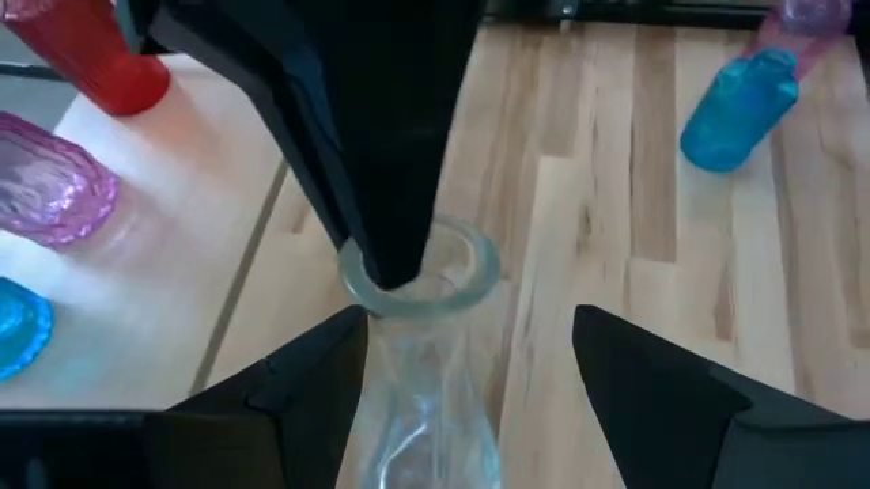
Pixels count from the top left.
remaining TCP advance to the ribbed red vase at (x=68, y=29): 210 mm
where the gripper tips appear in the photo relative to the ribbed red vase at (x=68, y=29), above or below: below
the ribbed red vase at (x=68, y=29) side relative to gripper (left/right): left
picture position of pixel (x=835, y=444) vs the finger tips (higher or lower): lower
